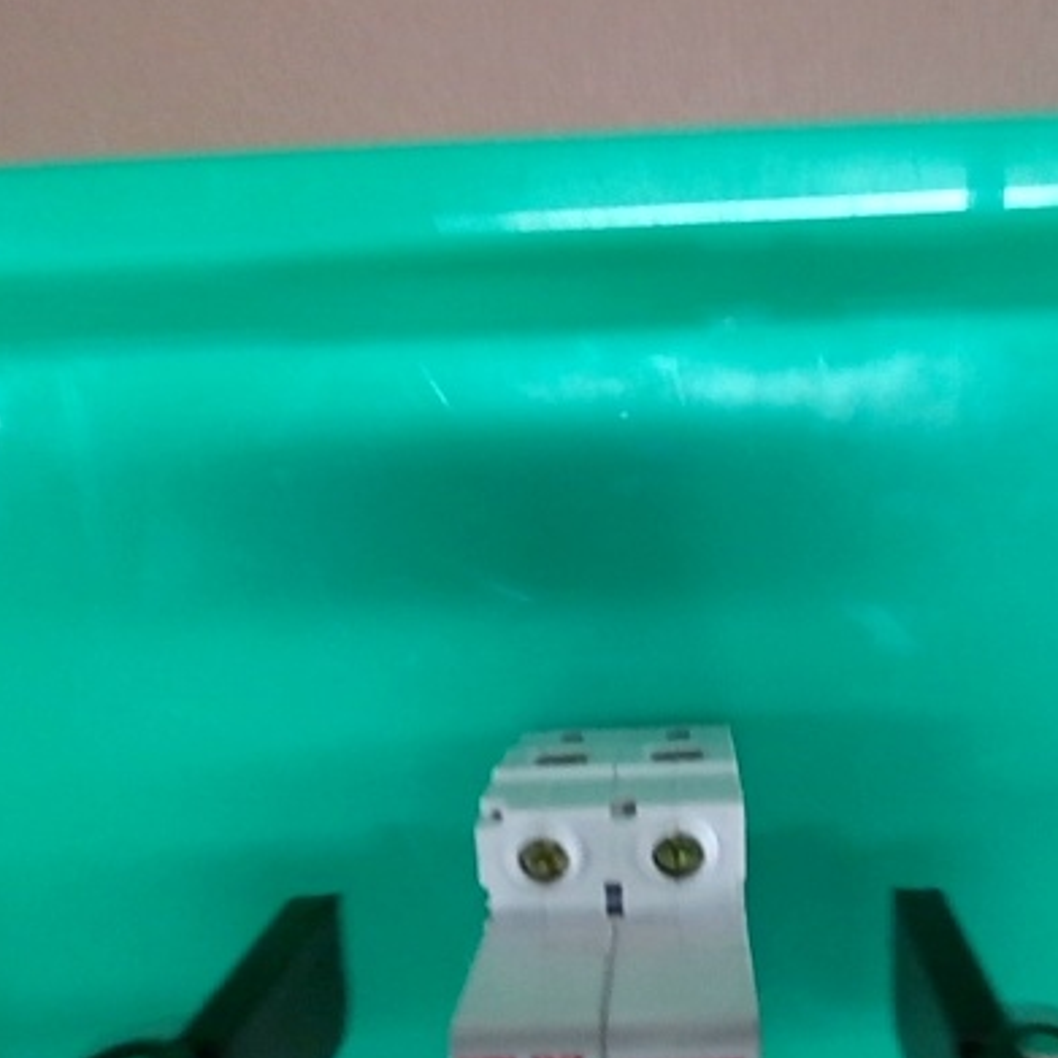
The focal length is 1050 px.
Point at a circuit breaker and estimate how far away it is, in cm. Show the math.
Pixel: (607, 953)
Endpoints: (473, 963), (751, 953)
Apparent span = sqrt((751 - 473)^2 + (963 - 953)^2) = 278 px
Actual span ≈ 3.5 cm
Distance from the camera = focal length * actual span / apparent span = 1050 * 3.5 / 278 = 13.2 cm
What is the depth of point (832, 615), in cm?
17.9
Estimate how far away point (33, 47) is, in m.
0.17
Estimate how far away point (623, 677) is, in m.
0.18
